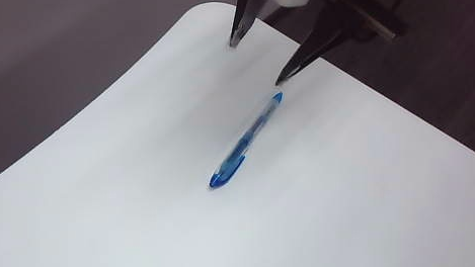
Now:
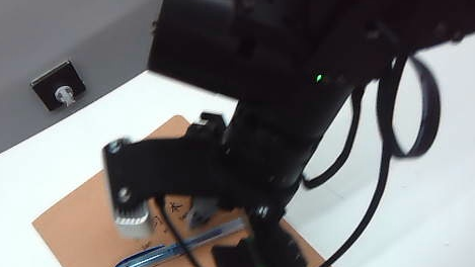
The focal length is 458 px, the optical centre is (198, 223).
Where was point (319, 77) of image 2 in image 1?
moved
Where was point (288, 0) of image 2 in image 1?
moved
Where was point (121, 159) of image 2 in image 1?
moved
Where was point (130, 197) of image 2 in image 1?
moved
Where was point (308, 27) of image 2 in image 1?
moved
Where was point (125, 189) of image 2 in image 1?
moved
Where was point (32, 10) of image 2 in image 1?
out of view
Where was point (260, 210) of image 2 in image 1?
moved
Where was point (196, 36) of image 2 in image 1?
moved
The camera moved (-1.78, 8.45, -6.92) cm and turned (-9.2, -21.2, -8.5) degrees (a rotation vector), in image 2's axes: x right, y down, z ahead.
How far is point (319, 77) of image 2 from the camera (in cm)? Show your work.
Match in image 1: it moved, so can't triangulate
Estimated depth ≈ 22.5 cm
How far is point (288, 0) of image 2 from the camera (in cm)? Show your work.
Match in image 1: it moved, so can't triangulate
Estimated depth ≈ 20.2 cm
